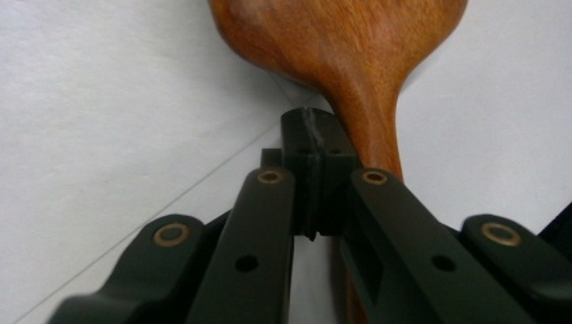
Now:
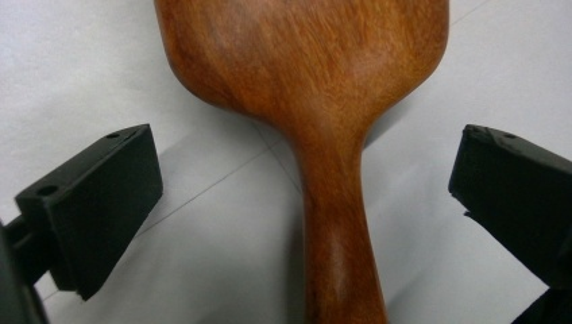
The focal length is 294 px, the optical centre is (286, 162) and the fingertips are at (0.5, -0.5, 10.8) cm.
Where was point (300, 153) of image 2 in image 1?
[343, 108]
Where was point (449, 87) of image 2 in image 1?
[460, 46]
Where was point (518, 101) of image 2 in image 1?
[521, 58]
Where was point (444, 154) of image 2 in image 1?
[454, 110]
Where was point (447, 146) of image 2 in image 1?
[457, 102]
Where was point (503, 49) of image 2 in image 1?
[509, 8]
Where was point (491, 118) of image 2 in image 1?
[497, 75]
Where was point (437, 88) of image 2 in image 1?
[449, 48]
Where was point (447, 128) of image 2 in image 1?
[457, 86]
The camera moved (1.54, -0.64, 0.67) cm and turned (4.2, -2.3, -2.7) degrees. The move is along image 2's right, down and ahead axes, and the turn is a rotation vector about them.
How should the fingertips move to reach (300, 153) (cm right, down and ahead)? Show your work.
Same point in image 1: (343, 108)
Lens distortion: small
Without the rotation = (343, 108) rotated by (-4.2, 2.3, 2.7) degrees = (357, 133)
Disparity in x = 357 - 300 = 57 px
Pixels from centre = 357 - 286 = 71 px
Depth = (focal length × move right - pixels from centre × move ahead) / disparity = (294 × 1.54 - 71 × 0.67) / 57 = (452.76 - 47.57) / 57 = 405.19 / 57 = 7.1 cm
Right of the camera = (x - centre x) × depth / focal length = (300 - 286) × 7.1 / 294 = 0.3 cm
Down from the camera = (y - centre y) × depth / focal length = (153 - 162) × 7.1 / 294 = -0.2 cm
From the fingertips = (right, down, depth) - fingertips = (0.3, -0.2, 7.1) - (0.5, -0.5, 10.8) = (-0.2, 0.3, -3.7) cm
Is that point where the fingertips would close? maybe
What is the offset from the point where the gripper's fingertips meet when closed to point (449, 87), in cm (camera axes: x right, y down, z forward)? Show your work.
Same point in image 1: (460, 46)
Lens distortion: small
Without the rotation = (460, 46) rotated by (-4.2, 2.3, 2.7) degrees = (477, 76)
Disparity in x = 477 - 449 = 28 px
Pixels from centre = 477 - 286 = 191 px
Depth = (focal length × move right - pixels from centre × move ahead) / disparity = (294 × 1.54 - 191 × 0.67) / 28 = (452.76 - 127.97) / 28 = 324.79 / 28 = 11.6 cm
Right of the camera = (x - centre x) × depth / focal length = (449 - 286) × 11.6 / 294 = 6.4 cm
Down from the camera = (y - centre y) × depth / focal length = (87 - 162) × 11.6 / 294 = -3.0 cm
From the fingertips = (right, down, depth) - fingertips = (6.4, -3.0, 11.6) - (0.5, -0.5, 10.8) = (5.9, -2.5, 0.8) cm
Is that point where the fingertips would close? no
